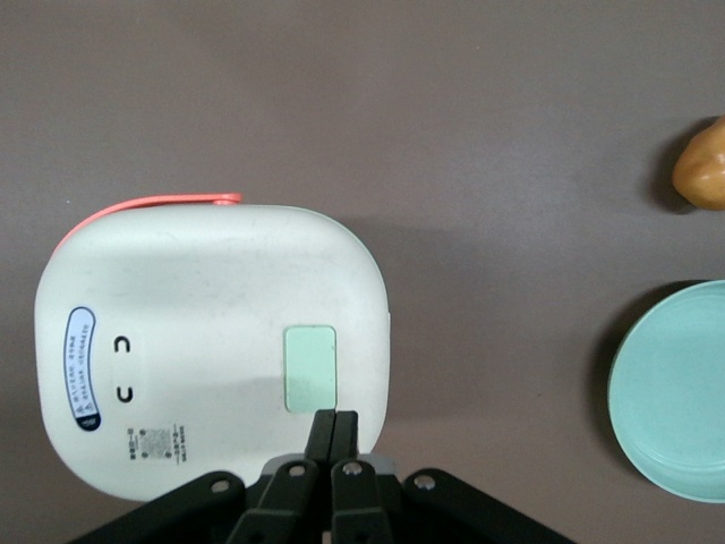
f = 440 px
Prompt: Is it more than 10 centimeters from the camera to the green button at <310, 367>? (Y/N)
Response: Y

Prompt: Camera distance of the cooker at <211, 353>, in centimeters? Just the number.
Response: 21.6

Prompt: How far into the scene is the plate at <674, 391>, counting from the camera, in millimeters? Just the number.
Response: 391

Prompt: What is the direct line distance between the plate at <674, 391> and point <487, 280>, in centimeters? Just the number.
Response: 19.7

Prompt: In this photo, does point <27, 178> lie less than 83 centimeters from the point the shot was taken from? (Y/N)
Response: Y

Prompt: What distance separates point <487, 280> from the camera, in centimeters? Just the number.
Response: 39.4

